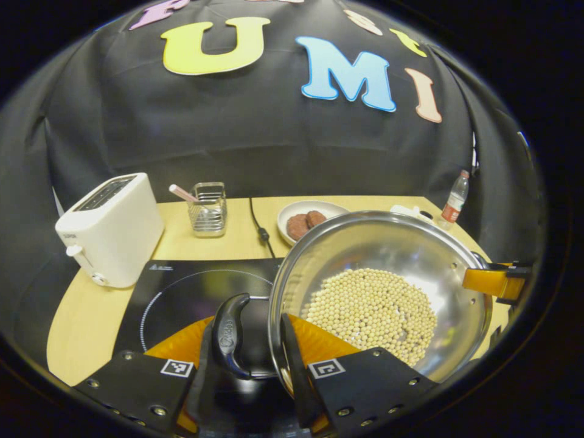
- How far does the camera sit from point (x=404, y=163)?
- 65.9 centimeters
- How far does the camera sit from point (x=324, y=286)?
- 22.1 centimeters
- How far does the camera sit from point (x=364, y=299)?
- 21.0 centimeters
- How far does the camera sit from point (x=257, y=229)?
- 46.1 centimeters
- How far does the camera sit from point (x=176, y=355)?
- 6.4 centimeters
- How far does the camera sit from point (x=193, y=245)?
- 38.7 centimeters
